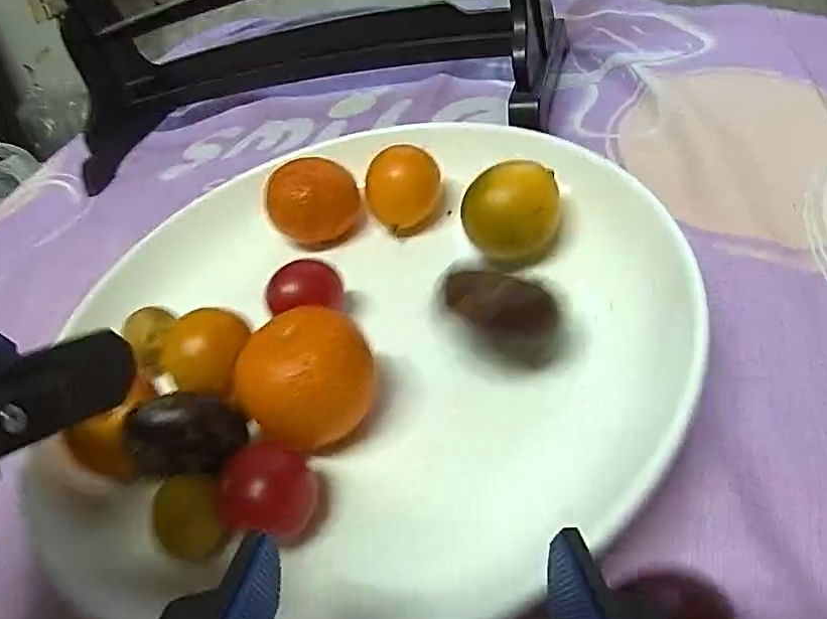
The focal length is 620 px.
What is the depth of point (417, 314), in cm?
23.9
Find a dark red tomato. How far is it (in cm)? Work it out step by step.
Pixel: (269, 491)
Edge pixels: (222, 477), (317, 498)
Size in pixels = √((317 - 222)² + (498 - 477)²) = 97 px
Real size ≈ 2.9 cm
Depth = focal length × real size / size in pixels = 620 × 2.9 / 97 = 18.5 cm
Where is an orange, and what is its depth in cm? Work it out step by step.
Pixel: (302, 377)
Edge pixels: (258, 425), (358, 330)
Size in pixels = √((358 - 258)² + (425 - 330)²) = 138 px
Real size ≈ 4.2 cm
Depth = focal length × real size / size in pixels = 620 × 4.2 / 138 = 18.9 cm
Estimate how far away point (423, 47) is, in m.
0.350
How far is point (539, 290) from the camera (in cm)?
18.9
